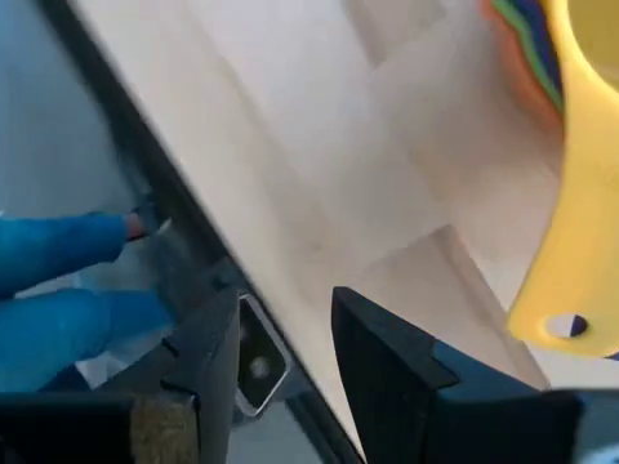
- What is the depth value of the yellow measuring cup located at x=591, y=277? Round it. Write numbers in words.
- eleven centimetres
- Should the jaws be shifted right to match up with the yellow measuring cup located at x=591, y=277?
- yes
